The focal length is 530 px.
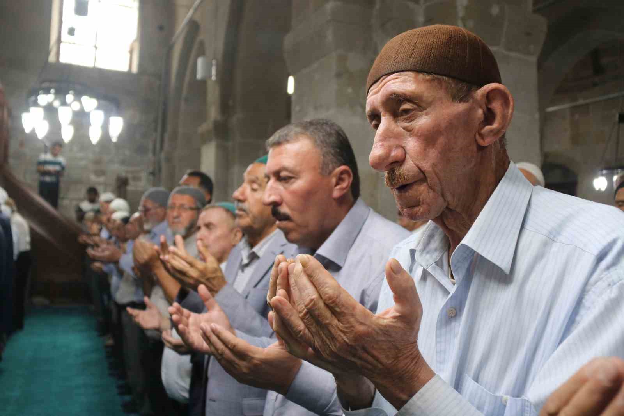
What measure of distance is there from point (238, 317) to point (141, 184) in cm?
1396

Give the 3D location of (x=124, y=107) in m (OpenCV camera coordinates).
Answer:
(-5.30, -2.85, 14.96)

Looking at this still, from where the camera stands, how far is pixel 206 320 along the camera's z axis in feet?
6.60

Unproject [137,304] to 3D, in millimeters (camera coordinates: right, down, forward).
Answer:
(-1544, 852, 4680)

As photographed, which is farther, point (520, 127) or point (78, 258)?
point (78, 258)

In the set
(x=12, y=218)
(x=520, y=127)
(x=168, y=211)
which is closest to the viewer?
(x=520, y=127)

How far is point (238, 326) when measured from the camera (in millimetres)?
2088

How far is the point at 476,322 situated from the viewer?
3.51 feet

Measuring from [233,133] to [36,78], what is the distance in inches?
361

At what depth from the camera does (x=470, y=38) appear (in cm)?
118

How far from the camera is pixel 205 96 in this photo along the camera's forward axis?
40.0 ft

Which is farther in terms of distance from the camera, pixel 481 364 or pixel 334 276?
pixel 334 276

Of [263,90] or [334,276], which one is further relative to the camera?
[263,90]

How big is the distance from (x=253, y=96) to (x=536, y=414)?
6664 mm

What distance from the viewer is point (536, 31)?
11.1 ft

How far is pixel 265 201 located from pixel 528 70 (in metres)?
2.10

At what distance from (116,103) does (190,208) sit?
603 centimetres

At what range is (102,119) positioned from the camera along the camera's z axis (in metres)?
9.04

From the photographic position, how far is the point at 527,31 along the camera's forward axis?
3.32 m

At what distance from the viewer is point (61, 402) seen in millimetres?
4660

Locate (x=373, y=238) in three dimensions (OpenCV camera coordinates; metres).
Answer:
(0.24, 0.12, 2.07)

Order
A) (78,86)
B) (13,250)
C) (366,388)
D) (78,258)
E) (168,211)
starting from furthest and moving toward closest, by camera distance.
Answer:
(78,258) → (78,86) → (13,250) → (168,211) → (366,388)

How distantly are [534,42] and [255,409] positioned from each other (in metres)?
2.77
